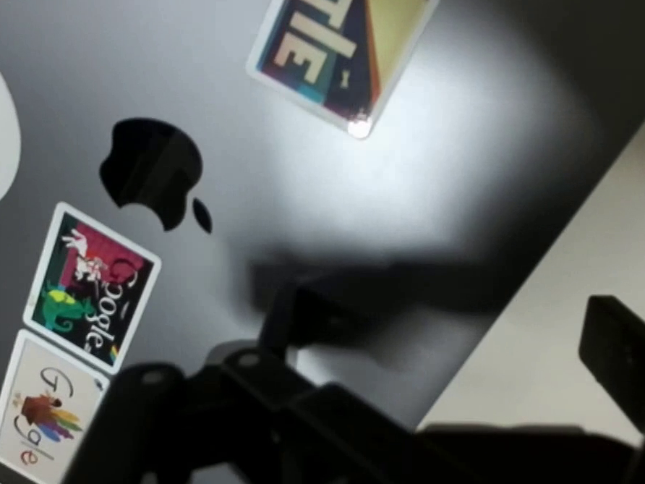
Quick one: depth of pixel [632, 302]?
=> Estimated at 30.4 centimeters.
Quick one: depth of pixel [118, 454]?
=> Estimated at 8.6 centimeters.
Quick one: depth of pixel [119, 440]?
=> Estimated at 8.9 centimeters.
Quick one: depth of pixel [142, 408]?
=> Estimated at 9.7 centimeters.
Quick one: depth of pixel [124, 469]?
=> Estimated at 8.3 centimeters.
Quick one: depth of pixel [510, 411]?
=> Estimated at 33.4 centimeters.
